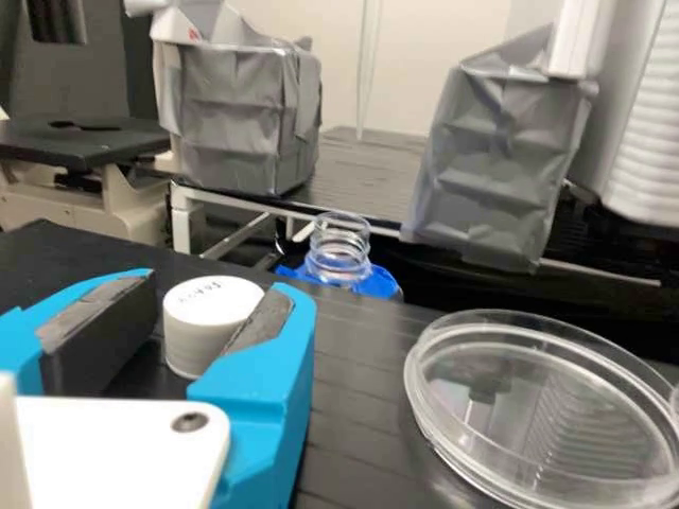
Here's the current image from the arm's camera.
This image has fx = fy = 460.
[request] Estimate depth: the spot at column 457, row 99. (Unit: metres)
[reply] about 0.292 m
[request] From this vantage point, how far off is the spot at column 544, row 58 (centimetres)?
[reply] about 29.4 cm
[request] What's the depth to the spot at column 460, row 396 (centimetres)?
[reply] about 18.2 cm
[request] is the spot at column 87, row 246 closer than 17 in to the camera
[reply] yes
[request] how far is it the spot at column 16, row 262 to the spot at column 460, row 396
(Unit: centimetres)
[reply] about 24.4 cm
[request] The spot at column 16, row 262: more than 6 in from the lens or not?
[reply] yes
